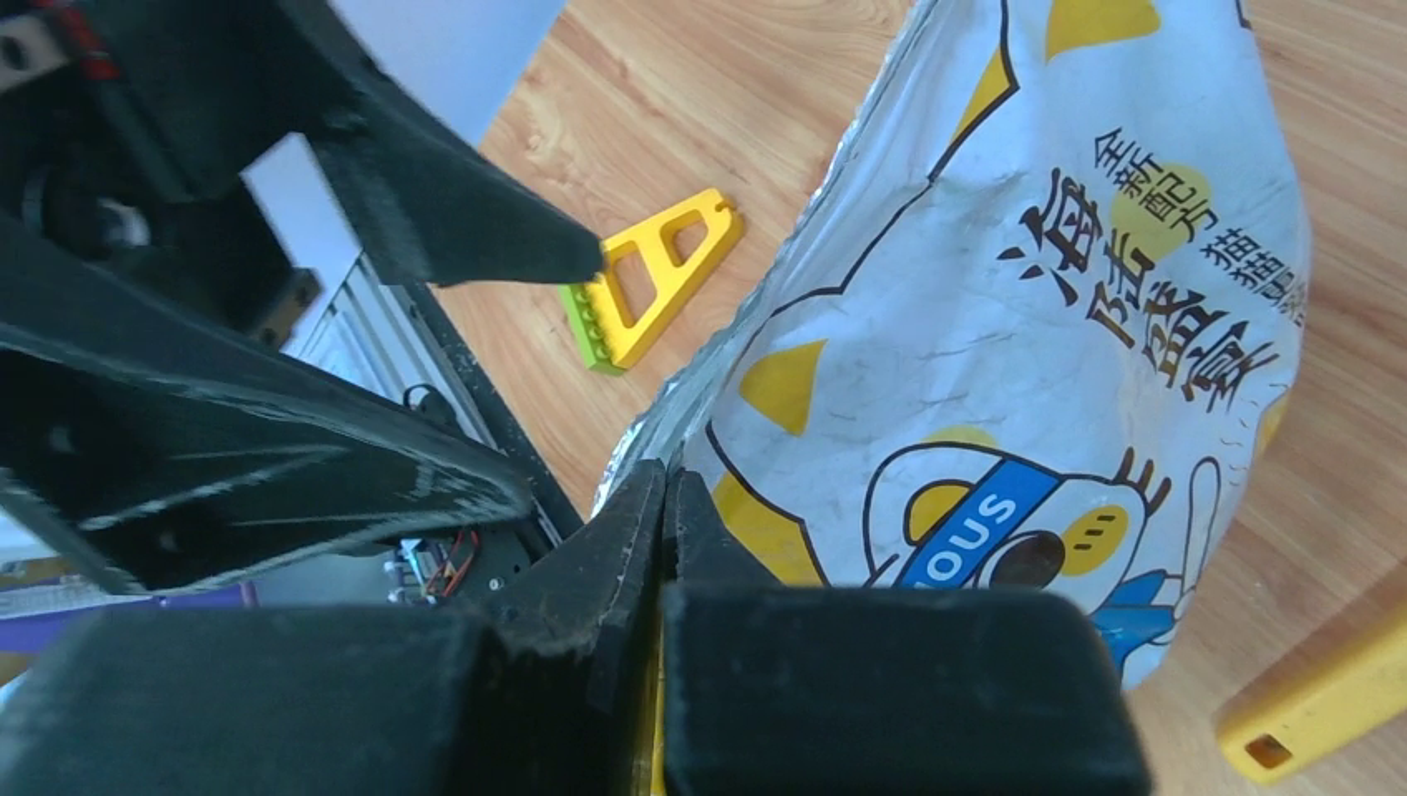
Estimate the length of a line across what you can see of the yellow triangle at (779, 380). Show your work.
Physical size ≈ 1.5 cm
Endpoints: (745, 373), (812, 388)
Size in the image = √((812 − 745)² + (388 − 373)²) = 69 px
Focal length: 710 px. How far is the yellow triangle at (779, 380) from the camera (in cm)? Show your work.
Distance = focal length × physical size / size in the image = 710 × 1.5 / 69 = 15.4 cm
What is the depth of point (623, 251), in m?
0.514
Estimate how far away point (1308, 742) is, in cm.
25.9
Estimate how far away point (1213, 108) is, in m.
0.178
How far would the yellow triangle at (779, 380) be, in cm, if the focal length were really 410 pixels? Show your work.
Distance = focal length × physical size / size in the image = 410 × 1.5 / 69 = 8.9 cm
